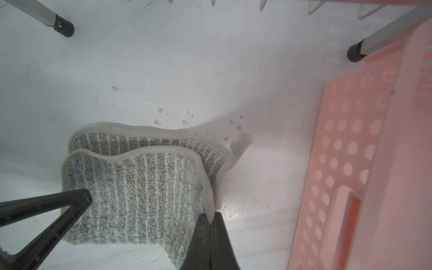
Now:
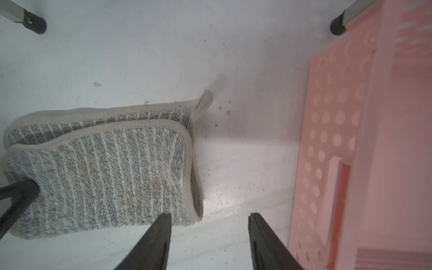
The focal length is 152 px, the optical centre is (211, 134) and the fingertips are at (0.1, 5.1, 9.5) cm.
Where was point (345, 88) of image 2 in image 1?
[360, 119]
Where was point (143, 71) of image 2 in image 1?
[160, 80]
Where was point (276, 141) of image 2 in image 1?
[285, 160]
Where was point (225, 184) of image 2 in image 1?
[230, 197]
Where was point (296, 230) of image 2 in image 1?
[298, 252]
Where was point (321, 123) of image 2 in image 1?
[332, 149]
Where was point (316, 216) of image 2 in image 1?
[320, 241]
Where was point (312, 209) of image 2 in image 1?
[317, 234]
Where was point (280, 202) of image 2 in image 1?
[283, 221]
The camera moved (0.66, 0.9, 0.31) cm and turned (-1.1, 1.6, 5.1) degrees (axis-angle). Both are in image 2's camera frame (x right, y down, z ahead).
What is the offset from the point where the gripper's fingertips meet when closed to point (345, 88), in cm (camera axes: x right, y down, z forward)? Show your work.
Same point in image 1: (360, 119)
Lens distortion: small, but non-square pixels can throw off triangulation
Depth ≈ 10.7 cm
Right of the camera ≈ 9.5 cm
Down from the camera ≈ -3.1 cm
Offset = (right, down, depth) − fingertips = (9.5, -3.1, 10.7) − (0.1, 5.1, 9.5) = (9.4, -8.2, 1.2) cm
Between the fingers? no
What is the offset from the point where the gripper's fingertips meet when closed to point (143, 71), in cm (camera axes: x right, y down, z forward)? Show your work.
Same point in image 1: (160, 80)
Lens distortion: small
Without the rotation = (160, 80) rotated by (1.1, -1.6, -5.1) degrees = (150, 81)
Parallax in y = 81 − 71 = 10 px
Pixels from centre = 81 − 134 = -53 px
Depth = (focal length × move down − pixels from centre × move ahead) ÷ parallax = (152 × 0.9 − (-53) × 0.31) ÷ 10 = (136.8 − (-16.43)) ÷ 10 = 153.23 ÷ 10 = 15.3 cm
Right of the camera ≈ -6.9 cm
Down from the camera ≈ -6.0 cm
Offset = (right, down, depth) − fingertips = (-6.9, -6.0, 15.3) − (0.1, 5.1, 9.5) = (-7.0, -11.1, 5.8) cm
Between the fingers? no
